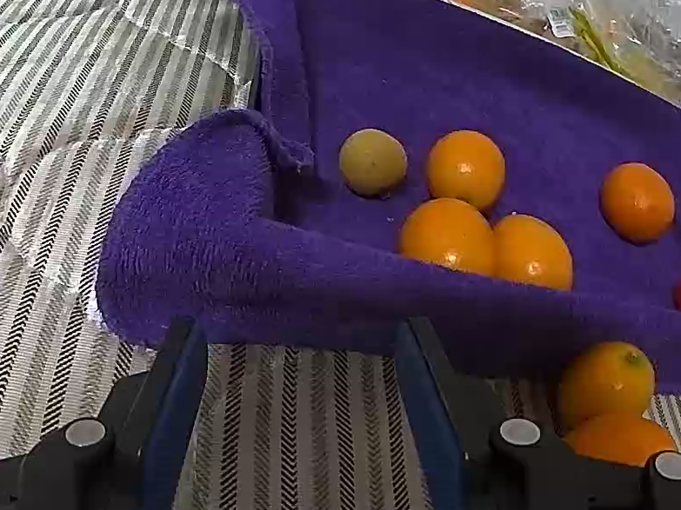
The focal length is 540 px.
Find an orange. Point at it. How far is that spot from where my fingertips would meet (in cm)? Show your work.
Where the fingertips would meet: at (301, 333), depth ≈ 13.1 cm
Orange: at (443, 233), depth ≈ 16.1 cm
Forward = object depth - fingertip depth = 16.1 - 13.1 = 3.0 cm
Right of the fingertips ≈ 4.4 cm
Down from the fingertips ≈ -2.3 cm
Straight-line distance = sqrt(forward^2 + right^2 + down^2) = sqrt(3.0^2 + 4.4^2 + (-2.3)^2) = 5.8 cm
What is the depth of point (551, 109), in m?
0.309
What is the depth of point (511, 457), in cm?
7.0
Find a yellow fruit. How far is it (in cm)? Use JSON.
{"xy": [530, 252], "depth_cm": 16.6}
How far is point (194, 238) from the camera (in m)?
0.130
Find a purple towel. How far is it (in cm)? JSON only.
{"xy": [240, 228], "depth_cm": 13.0}
